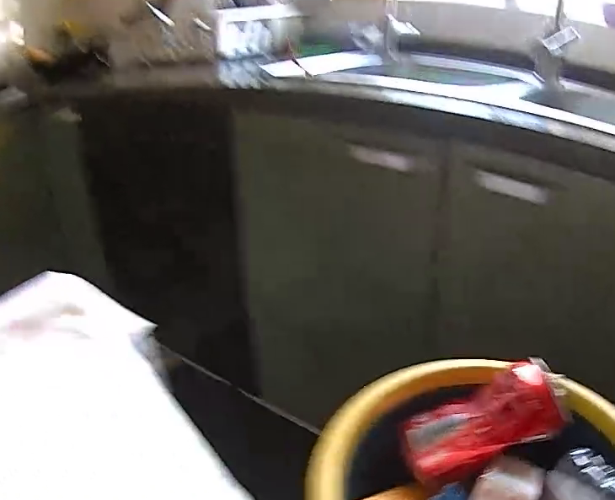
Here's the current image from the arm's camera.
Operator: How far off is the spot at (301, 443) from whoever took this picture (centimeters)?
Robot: 108.8 centimeters
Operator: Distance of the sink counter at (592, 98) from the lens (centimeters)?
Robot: 81.0 centimeters
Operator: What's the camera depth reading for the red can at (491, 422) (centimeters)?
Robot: 30.1 centimeters
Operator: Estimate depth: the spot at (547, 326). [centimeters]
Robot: 61.1 centimeters
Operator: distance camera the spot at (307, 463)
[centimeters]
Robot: 103.8 centimeters
